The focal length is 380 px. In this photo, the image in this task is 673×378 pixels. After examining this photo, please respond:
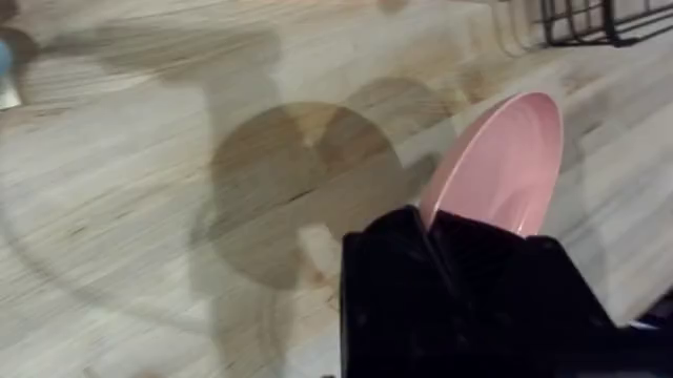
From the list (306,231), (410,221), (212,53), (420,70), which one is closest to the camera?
(410,221)

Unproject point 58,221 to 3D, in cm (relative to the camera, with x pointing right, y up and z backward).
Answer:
(-20.3, -2.1, -28.2)

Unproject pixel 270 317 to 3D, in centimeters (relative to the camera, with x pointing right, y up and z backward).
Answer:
(-5.9, -11.7, -35.9)

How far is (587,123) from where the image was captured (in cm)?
49.8

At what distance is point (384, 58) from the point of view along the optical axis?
0.370 m

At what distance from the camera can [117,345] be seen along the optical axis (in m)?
0.309

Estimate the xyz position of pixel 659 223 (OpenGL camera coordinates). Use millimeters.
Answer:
(512, -47, -601)

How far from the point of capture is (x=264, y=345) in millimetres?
361

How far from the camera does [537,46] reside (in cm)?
44.6

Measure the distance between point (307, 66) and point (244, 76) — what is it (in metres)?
0.057

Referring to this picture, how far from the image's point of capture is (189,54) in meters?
0.303

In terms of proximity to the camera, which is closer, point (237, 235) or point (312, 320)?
point (237, 235)

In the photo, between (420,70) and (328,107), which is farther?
(420,70)

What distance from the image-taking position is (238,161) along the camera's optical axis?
0.328 meters

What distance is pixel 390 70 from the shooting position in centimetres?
37.5

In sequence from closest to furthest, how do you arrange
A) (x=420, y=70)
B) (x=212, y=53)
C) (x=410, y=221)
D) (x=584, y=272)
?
1. (x=410, y=221)
2. (x=212, y=53)
3. (x=420, y=70)
4. (x=584, y=272)

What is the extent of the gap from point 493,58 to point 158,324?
42.7cm

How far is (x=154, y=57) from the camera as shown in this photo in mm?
293

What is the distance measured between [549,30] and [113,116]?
0.467 metres

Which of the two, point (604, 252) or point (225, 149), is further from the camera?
point (604, 252)

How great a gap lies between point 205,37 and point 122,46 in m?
0.061

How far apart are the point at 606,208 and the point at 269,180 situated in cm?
48.6

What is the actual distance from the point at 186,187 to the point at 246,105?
0.278 ft
